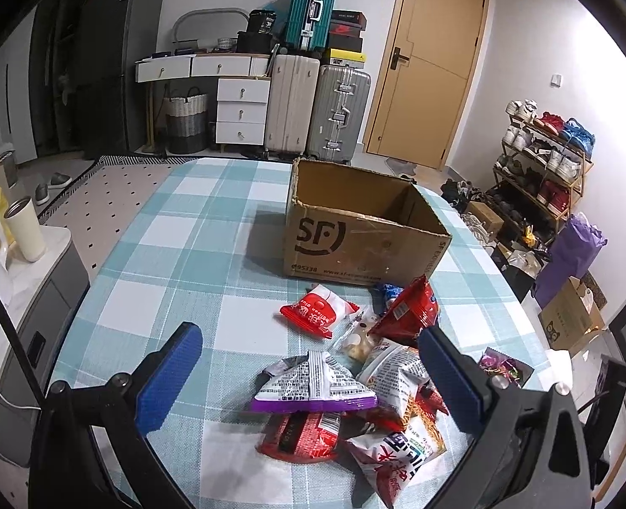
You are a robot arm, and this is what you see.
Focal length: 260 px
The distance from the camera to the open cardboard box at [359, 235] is 13.2in.
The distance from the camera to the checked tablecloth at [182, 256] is 15.1in.
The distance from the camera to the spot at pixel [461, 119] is 100.1in.
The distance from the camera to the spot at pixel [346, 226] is 12.9in.
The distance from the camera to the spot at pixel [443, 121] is 100.9in.
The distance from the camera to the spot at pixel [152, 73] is 53.7in.
